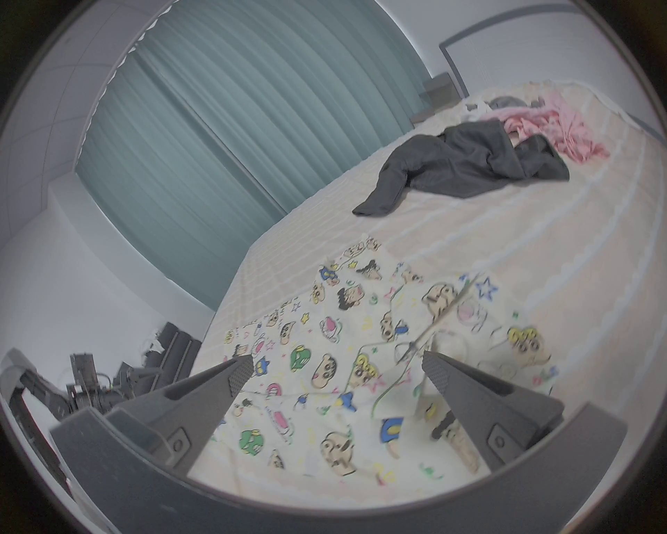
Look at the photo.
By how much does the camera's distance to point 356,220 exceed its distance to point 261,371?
approx. 191 mm
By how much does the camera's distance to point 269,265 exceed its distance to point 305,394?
approx. 514 mm
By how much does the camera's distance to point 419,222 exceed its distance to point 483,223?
approx. 100 mm
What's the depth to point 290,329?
approx. 348 mm
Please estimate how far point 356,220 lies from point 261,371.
approx. 448 mm
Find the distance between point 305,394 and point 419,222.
approx. 355 mm
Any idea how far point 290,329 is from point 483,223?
approx. 398 mm
